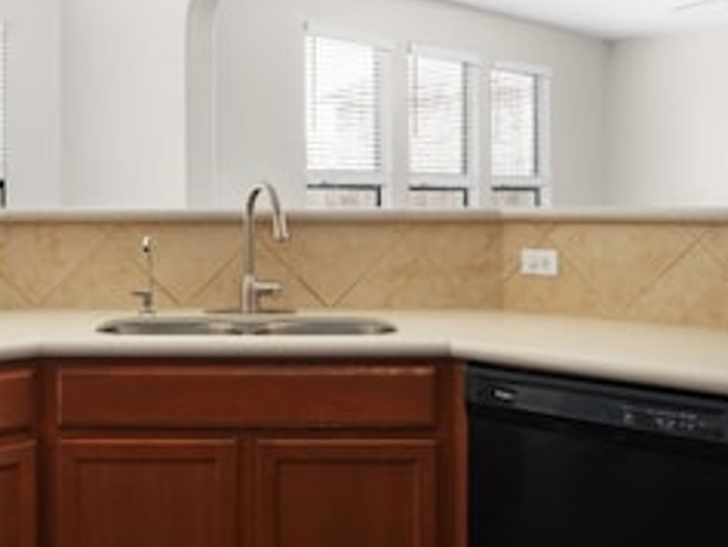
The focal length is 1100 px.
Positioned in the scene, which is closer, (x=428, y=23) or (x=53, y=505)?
(x=53, y=505)

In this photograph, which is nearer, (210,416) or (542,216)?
(210,416)

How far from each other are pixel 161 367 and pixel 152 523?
34 centimetres

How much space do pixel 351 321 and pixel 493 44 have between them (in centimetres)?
601

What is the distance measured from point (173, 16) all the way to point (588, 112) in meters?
4.88

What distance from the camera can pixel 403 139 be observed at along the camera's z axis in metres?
7.69

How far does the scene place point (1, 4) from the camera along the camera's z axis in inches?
254

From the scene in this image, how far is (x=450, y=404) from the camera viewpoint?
2.42 m

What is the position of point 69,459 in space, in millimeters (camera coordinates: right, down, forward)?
(-643, 403, 2369)

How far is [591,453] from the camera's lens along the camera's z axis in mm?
2185

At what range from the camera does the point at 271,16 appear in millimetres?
6645

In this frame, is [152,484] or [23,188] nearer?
[152,484]

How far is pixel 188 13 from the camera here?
5672mm

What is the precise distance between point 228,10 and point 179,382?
4377 millimetres

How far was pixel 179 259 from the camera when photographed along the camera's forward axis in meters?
3.02

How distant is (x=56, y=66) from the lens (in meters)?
6.48

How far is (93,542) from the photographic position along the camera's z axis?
239cm

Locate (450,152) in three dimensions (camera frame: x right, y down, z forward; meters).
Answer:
(0.62, -0.90, 8.22)

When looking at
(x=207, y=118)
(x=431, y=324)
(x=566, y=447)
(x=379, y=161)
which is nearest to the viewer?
(x=566, y=447)

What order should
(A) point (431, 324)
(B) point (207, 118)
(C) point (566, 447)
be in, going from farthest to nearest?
(B) point (207, 118)
(A) point (431, 324)
(C) point (566, 447)

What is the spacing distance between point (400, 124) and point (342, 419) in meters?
5.42

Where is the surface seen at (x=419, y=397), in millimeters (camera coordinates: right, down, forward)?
(113, 265, 2410)

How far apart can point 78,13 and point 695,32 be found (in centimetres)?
523
